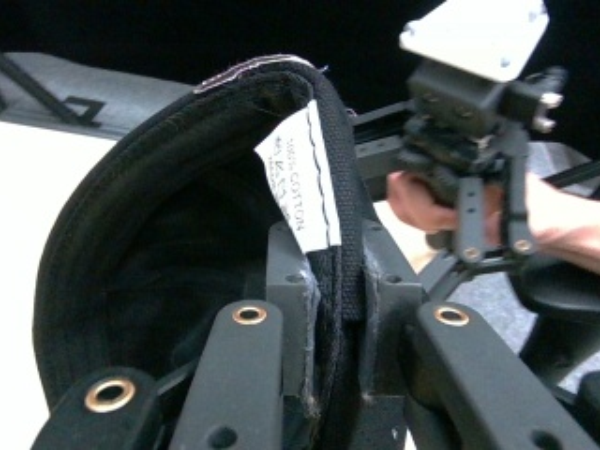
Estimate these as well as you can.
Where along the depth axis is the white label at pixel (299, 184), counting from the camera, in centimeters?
about 9.3 cm

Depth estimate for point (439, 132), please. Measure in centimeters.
about 21.6 cm

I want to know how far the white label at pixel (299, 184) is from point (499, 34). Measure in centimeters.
about 13.8 cm

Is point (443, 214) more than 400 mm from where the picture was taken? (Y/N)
N

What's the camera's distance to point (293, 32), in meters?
about 1.160 m

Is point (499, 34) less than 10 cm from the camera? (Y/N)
N

